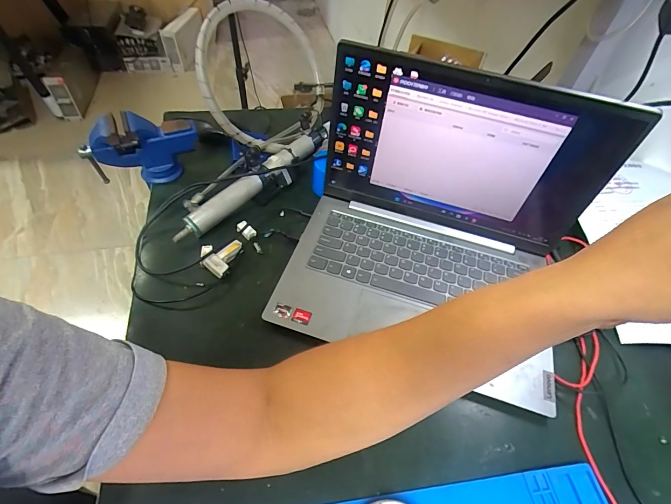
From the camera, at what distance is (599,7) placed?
2.053ft

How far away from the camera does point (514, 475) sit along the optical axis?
0.328 metres

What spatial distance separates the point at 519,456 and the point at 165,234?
0.488 meters

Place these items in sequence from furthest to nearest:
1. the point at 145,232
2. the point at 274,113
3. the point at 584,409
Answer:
the point at 274,113
the point at 145,232
the point at 584,409

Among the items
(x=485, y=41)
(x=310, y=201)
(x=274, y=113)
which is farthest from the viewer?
(x=485, y=41)

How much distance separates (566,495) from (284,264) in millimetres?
372

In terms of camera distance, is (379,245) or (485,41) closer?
(379,245)

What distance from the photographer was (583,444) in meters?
0.349

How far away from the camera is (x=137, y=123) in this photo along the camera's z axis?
48.2cm

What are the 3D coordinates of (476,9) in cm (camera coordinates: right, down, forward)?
(43.1, -74.2, 106.9)

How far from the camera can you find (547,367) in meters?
0.379

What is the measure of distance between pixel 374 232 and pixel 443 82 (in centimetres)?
20.1

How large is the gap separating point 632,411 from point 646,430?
0.019 meters

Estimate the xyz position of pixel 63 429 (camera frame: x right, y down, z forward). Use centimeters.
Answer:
(-14.9, 9.7, 19.2)

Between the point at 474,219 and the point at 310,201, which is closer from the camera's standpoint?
the point at 474,219

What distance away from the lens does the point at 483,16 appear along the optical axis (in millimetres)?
1089

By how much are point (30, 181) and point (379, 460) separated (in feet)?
6.841

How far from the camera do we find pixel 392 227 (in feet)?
1.621

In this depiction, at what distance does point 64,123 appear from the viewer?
2139 millimetres

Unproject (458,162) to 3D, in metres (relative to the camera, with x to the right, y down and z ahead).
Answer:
(0.152, -0.110, 0.430)

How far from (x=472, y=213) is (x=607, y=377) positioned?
0.240 metres

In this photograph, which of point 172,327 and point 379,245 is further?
point 379,245

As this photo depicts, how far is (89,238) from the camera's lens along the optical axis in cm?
151.2
